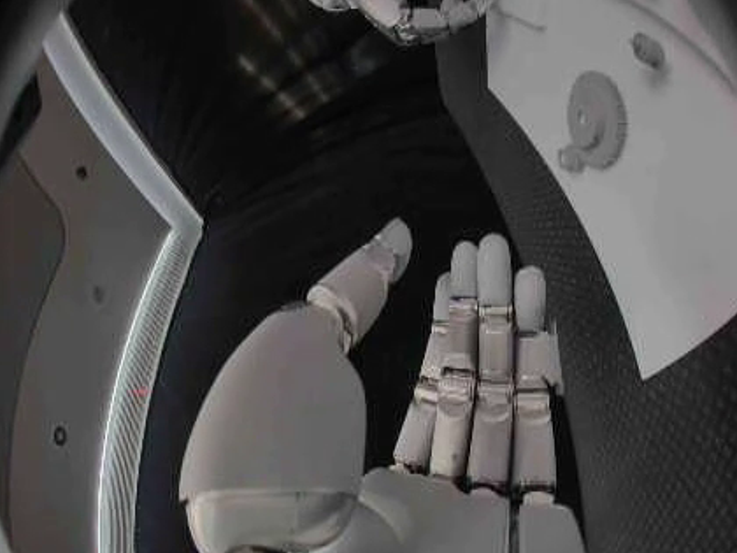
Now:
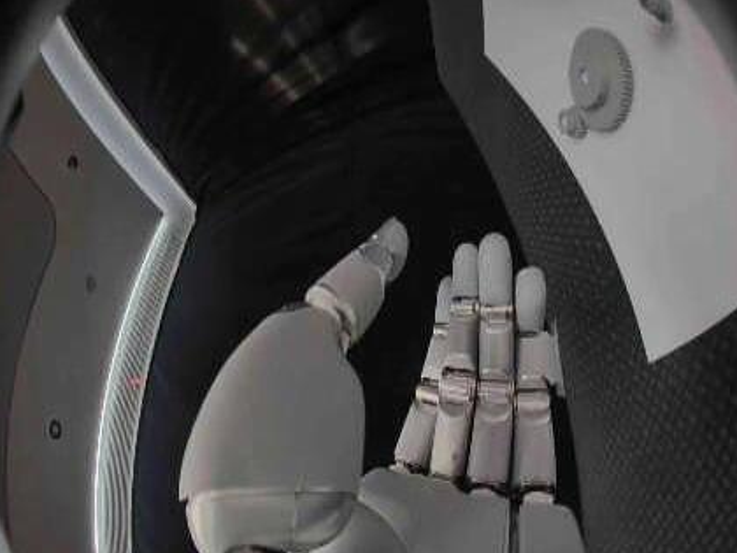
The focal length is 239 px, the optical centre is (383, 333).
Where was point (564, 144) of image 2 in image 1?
[562, 178]
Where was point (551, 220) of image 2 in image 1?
[550, 242]
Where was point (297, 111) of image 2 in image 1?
[303, 129]
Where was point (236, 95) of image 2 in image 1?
[243, 113]
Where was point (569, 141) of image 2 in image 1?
[567, 176]
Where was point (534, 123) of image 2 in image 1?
[534, 151]
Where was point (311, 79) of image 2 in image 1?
[317, 98]
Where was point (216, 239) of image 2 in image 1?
[223, 254]
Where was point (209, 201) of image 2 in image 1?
[216, 216]
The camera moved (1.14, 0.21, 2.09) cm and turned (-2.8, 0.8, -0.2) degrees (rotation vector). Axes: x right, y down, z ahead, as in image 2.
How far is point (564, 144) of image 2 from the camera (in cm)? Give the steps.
Match in image 1: (562, 178)
Lens distortion: too large to triangulate
Depth ≈ 16.2 cm
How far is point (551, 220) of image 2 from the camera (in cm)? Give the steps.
Match in image 1: (550, 242)
Lens distortion: too large to triangulate
Depth ≈ 22.6 cm
